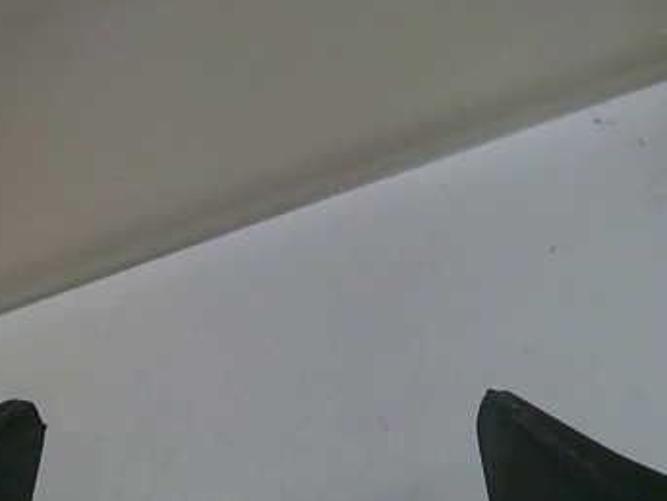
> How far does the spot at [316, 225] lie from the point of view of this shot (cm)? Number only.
65.0
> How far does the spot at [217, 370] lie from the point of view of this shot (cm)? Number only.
56.8
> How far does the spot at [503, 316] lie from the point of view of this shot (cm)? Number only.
52.0
